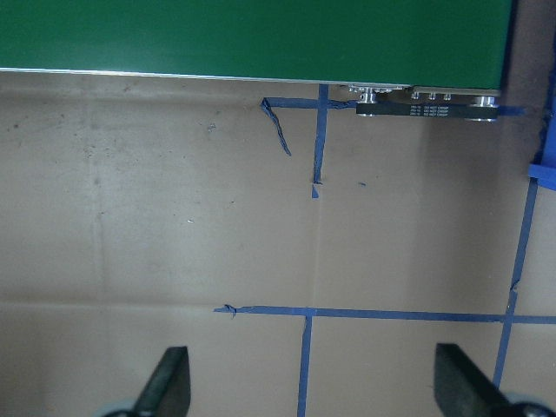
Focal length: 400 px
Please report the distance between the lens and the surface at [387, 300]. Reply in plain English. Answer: The depth is 47.9 centimetres.
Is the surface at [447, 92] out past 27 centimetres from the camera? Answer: Yes
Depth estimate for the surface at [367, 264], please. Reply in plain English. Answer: The depth is 46.9 centimetres.
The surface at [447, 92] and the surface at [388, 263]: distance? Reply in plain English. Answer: My estimate is 20.3 centimetres.
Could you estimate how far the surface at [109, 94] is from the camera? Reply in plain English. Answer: 42.8 centimetres, roughly.
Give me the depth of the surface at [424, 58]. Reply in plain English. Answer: 35.0 centimetres from the camera.
